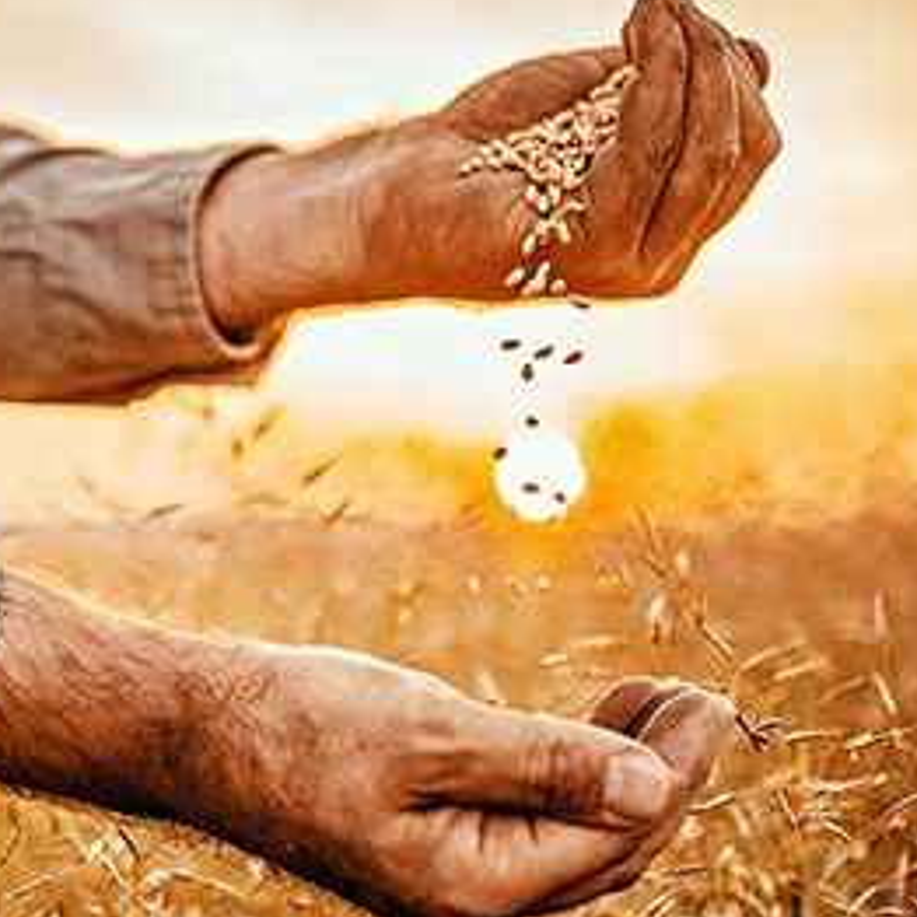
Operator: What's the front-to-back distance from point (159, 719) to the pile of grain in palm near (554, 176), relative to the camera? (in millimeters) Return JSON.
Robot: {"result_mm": 165}
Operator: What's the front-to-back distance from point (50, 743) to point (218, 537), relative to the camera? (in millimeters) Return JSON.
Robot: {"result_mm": 556}
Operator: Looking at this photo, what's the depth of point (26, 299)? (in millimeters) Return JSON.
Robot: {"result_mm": 1130}
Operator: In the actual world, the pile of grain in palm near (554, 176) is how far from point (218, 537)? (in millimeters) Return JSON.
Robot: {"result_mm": 431}
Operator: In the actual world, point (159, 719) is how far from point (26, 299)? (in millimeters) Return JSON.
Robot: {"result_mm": 306}
